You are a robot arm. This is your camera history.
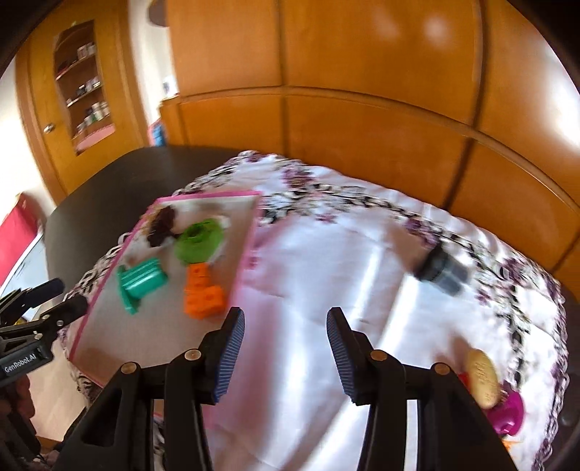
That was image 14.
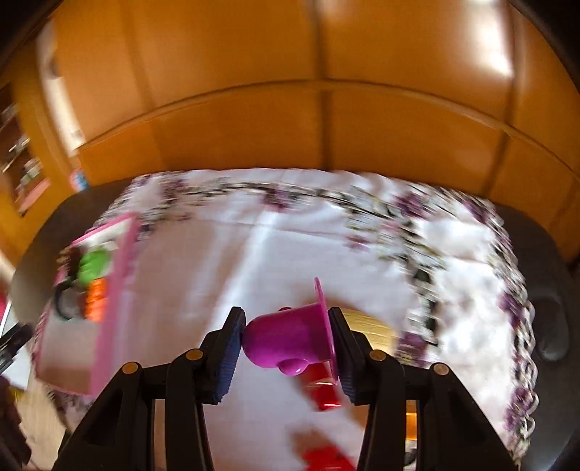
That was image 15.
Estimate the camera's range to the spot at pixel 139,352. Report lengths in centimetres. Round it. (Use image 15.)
The depth is 19 cm.
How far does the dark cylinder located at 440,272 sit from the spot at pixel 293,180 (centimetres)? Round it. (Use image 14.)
Close to 29 cm.
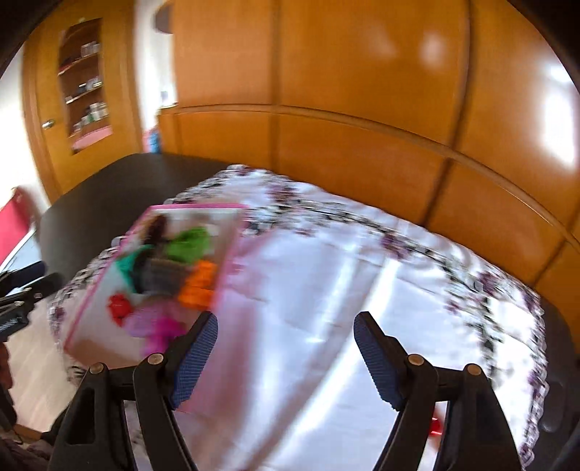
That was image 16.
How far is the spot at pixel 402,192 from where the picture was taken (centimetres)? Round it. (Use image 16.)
I'd say 41 cm.
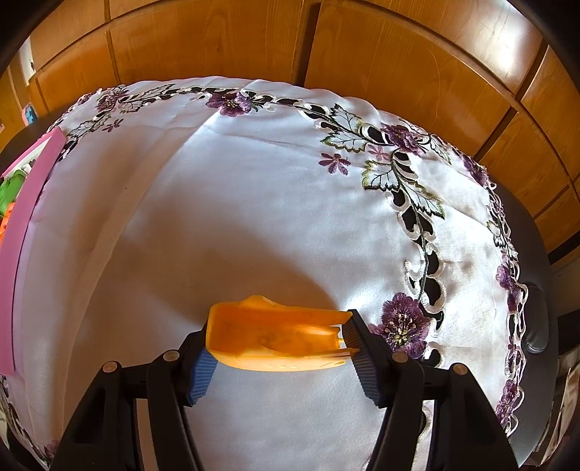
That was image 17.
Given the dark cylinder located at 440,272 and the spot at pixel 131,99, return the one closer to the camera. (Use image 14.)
Looks like the dark cylinder located at 440,272.
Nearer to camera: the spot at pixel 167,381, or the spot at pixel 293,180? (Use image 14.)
the spot at pixel 167,381
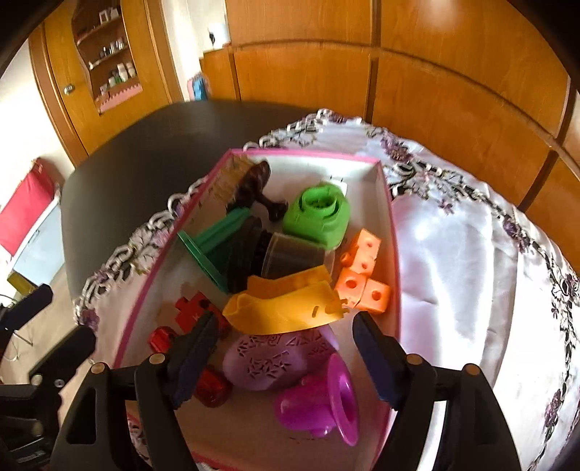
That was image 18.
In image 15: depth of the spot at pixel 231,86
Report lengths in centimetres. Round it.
About 33 cm.
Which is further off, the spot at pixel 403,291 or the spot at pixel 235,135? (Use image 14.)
The spot at pixel 235,135.
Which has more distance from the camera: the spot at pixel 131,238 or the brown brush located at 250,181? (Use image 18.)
The more distant is the spot at pixel 131,238.
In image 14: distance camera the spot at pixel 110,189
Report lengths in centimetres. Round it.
49 cm or so.
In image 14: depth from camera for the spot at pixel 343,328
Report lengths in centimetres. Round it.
About 10 cm.
